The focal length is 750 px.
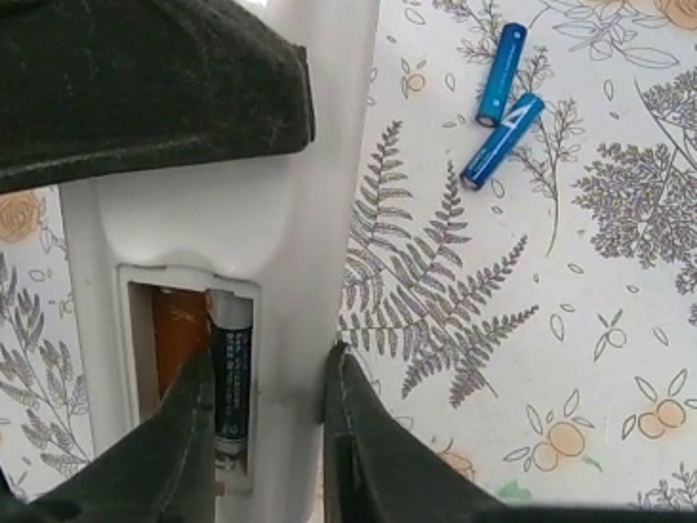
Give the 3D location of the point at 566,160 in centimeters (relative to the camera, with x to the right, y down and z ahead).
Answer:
(8.5, -4.0, 30.3)

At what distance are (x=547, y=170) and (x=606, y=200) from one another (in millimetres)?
25

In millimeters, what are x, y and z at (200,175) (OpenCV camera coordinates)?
(-22, -13, 112)

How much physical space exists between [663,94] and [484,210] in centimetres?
8.3

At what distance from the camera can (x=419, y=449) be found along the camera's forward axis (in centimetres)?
9.7

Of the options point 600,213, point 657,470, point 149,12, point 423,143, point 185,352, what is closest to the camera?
point 149,12

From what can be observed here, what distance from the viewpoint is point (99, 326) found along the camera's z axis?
129 mm

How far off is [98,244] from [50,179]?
0.082 feet

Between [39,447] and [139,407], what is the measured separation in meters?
0.200

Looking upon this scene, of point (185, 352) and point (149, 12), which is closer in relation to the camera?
point (149, 12)

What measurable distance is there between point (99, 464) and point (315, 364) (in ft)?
0.175

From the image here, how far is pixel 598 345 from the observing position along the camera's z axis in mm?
282

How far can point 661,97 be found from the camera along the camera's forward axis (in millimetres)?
303

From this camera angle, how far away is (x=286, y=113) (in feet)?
0.310

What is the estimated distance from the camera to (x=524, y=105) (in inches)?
11.88

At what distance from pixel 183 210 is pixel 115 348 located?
0.109 ft

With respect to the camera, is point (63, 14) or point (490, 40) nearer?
point (63, 14)

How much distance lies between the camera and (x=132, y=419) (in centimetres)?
13.5

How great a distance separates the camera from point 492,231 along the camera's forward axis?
30.0 centimetres

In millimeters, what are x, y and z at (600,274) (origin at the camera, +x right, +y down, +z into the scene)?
(94, 5, 289)

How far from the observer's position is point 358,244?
12.12 inches

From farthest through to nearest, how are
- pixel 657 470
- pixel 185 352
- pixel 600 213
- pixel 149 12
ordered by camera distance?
pixel 600 213
pixel 657 470
pixel 185 352
pixel 149 12
